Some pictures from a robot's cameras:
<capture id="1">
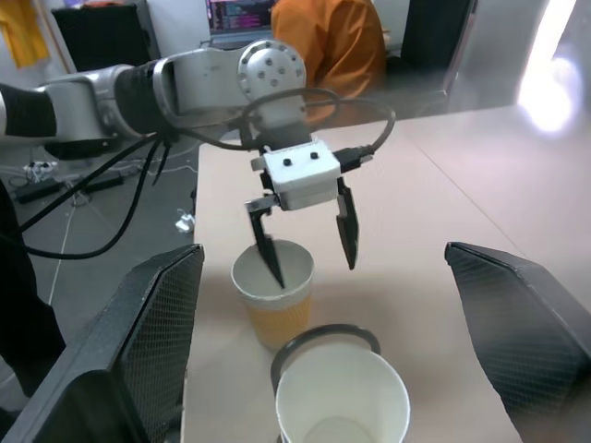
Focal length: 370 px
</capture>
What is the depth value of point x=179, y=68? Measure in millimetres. 294
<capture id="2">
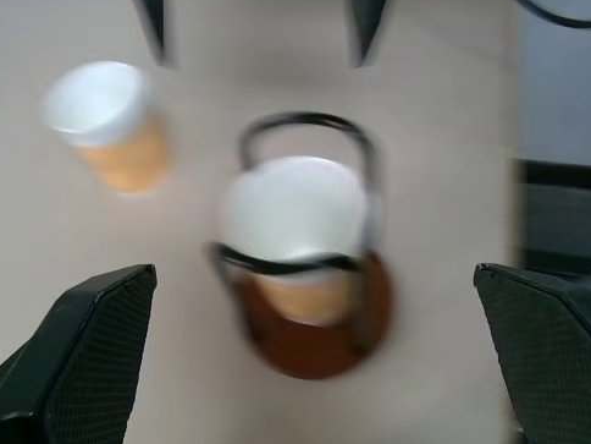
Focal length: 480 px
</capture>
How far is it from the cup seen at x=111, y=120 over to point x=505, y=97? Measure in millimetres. 298
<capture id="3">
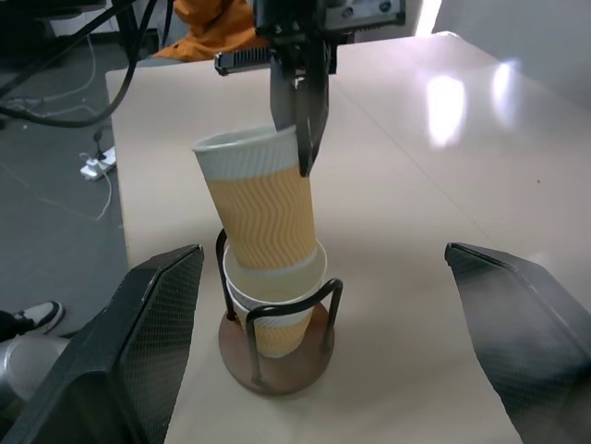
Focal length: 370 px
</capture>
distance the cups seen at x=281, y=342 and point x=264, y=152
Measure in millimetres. 167
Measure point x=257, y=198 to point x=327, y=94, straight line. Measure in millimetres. 70
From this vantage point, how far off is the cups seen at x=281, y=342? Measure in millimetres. 290
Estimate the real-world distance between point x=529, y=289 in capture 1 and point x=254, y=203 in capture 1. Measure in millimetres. 233
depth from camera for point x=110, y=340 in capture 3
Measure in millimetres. 61
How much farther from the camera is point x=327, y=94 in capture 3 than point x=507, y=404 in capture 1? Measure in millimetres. 129
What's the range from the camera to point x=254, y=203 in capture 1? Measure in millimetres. 289
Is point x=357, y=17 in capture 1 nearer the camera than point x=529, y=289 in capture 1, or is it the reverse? point x=529, y=289 in capture 1
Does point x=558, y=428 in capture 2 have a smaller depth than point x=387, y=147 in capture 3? Yes.
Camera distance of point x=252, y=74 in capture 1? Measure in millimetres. 289
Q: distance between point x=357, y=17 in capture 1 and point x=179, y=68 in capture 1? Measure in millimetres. 870
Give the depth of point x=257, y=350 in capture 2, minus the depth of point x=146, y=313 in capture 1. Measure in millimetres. 232
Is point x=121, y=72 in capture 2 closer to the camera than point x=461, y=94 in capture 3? Yes.
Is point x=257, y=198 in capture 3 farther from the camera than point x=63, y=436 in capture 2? Yes.
